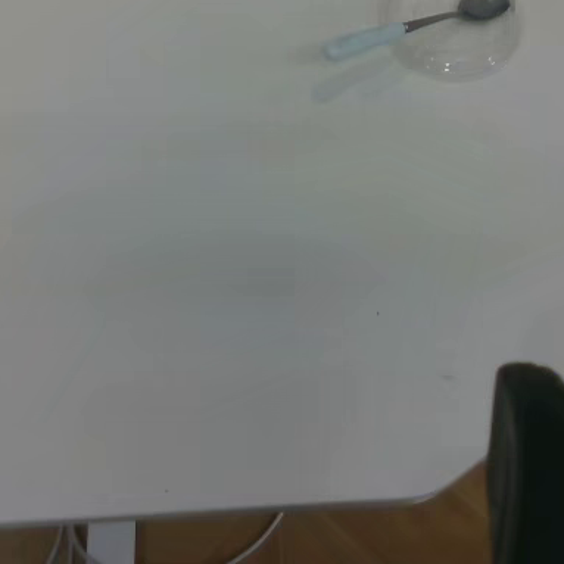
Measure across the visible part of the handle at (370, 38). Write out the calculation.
True size ~ 5.1 cm
Opposite edges: (326, 54), (404, 27)
Size in pixels = sqrt((404 - 326)**2 + (54 - 27)**2) = 83 px
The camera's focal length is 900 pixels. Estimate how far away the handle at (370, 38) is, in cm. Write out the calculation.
Depth = focal length * true size / size in pixels = 900 * 5.1 / 83 = 55.3 cm
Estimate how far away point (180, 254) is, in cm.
49.4
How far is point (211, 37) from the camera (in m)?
0.55
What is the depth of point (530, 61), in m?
0.55
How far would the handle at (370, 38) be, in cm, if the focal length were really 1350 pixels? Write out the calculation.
Depth = focal length * true size / size in pixels = 1350 * 5.1 / 83 = 83.0 cm
